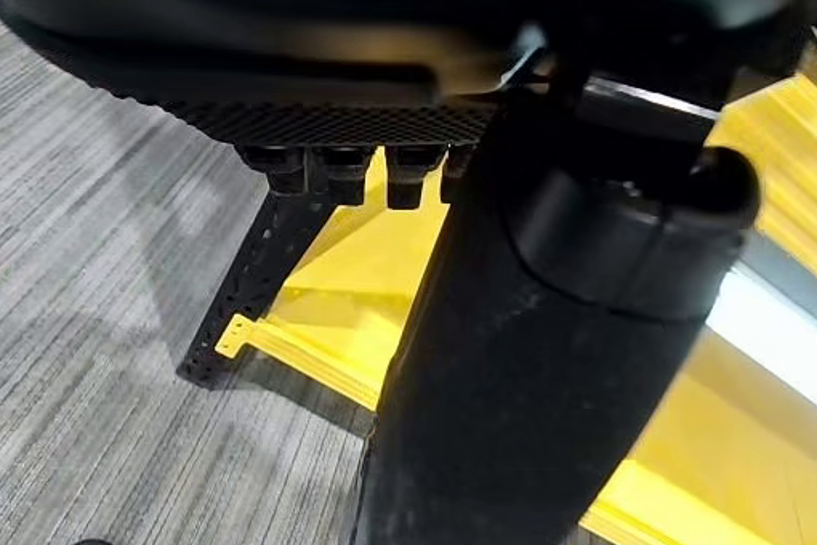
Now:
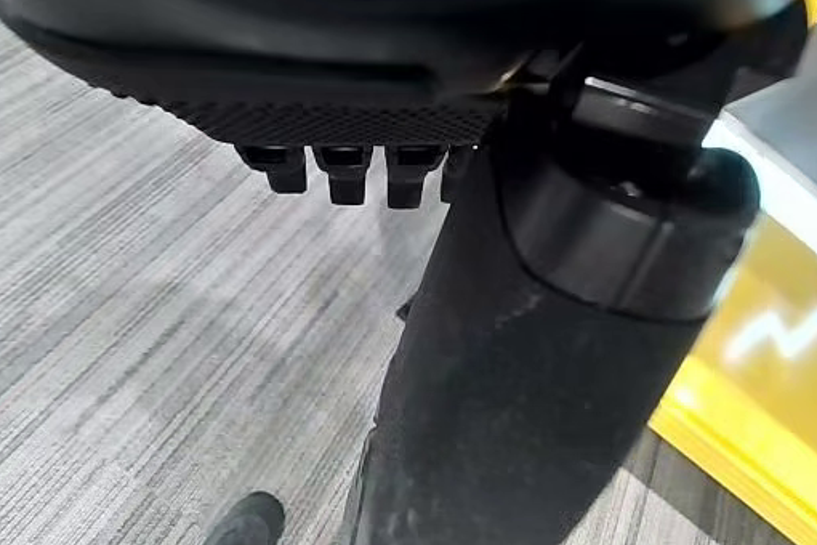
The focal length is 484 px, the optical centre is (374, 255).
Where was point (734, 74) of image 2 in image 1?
on the gripper
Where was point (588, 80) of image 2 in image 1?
on the gripper
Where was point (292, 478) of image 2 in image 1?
out of view
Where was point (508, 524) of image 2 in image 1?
on the gripper
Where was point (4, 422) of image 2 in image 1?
out of view
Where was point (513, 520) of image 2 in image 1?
on the gripper
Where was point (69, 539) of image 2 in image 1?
out of view
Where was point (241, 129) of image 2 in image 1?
on the gripper
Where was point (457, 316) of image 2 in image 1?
on the gripper
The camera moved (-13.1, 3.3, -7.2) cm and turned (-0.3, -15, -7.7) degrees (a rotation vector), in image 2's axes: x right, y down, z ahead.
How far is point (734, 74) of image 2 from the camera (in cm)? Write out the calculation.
Match in image 1: it moves with the camera, so can't triangulate
Depth by eye ~ 5.3 cm
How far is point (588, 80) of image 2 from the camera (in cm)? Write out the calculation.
Match in image 1: it moves with the camera, so can't triangulate
Depth by eye ~ 5.3 cm
